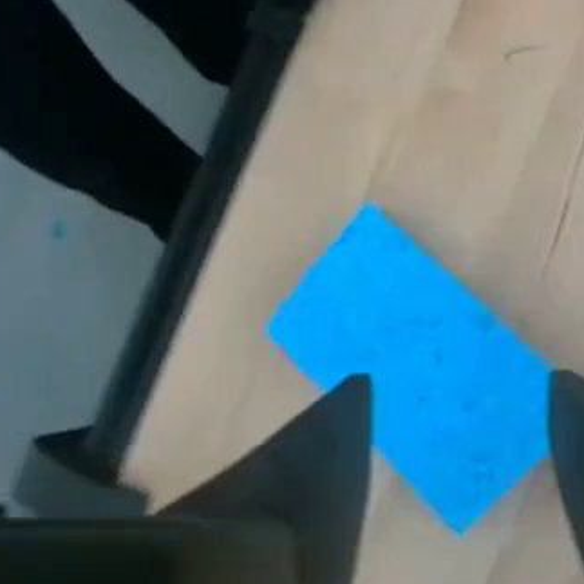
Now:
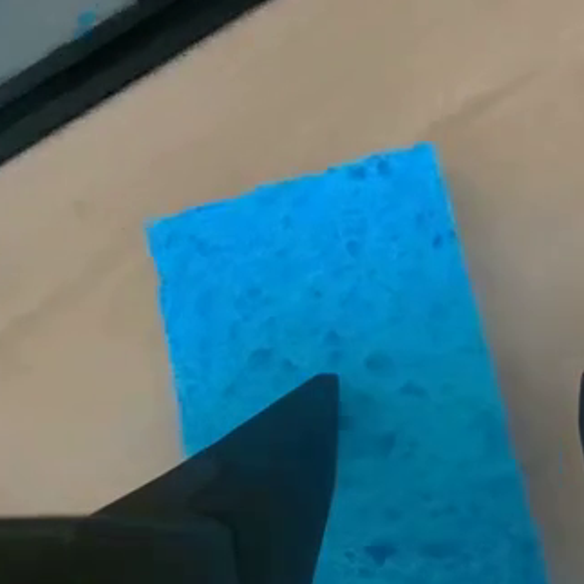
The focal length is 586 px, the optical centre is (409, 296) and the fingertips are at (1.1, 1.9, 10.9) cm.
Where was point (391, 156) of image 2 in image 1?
[359, 222]
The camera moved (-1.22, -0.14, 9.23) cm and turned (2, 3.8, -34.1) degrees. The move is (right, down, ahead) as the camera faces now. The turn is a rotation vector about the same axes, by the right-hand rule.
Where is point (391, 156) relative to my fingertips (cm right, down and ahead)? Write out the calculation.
In image 1: (359, 222)
Lens distortion: small
With the camera's turn undone = (359, 222) rotated by (-2, -3.8, 34.1) degrees = (367, 215)
Disparity in y = 215 - 156 = 59 px
Pixels from centre = 215 - 296 = -81 px
Depth = (focal length × move down - pixels from centre × move ahead) / disparity = (586 × (-0.14) - (-81) × 9.23) / 59 = (-82.04 - (-747.63)) / 59 = 665.59 / 59 = 11.3 cm
Right of the camera = (x - centre x) × depth / focal length = (391 - 409) × 11.3 / 586 = -0.3 cm
Down from the camera = (y - centre y) × depth / focal length = (156 - 296) × 11.3 / 586 = -2.7 cm
Offset = (right, down, depth) - fingertips = (-0.3, -2.7, 11.3) - (1.1, 1.9, 10.9) = (-1.4, -4.6, 0.4) cm
Between the fingers? no
